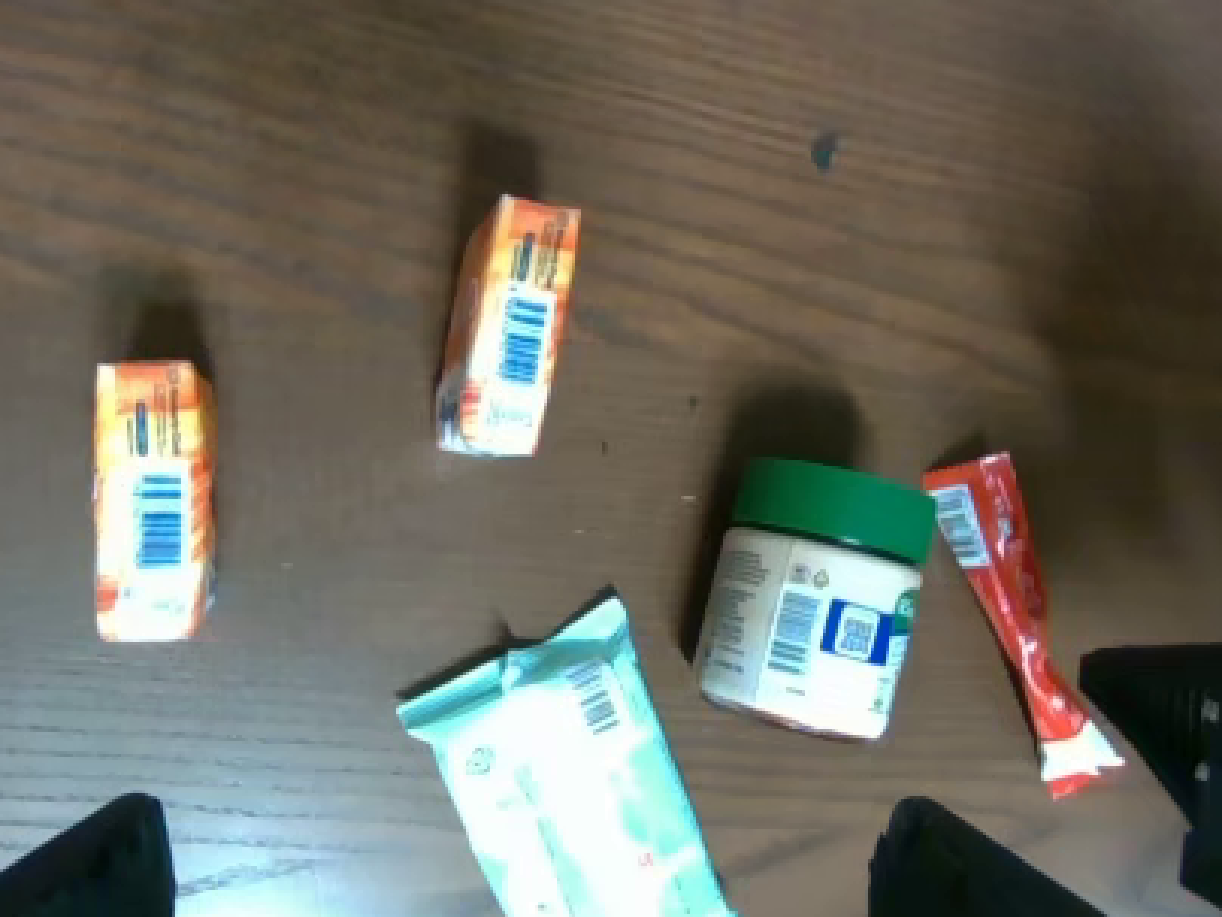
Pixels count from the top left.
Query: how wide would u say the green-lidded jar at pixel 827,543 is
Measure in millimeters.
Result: roughly 63 millimeters
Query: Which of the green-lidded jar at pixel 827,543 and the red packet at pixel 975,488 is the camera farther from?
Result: the red packet
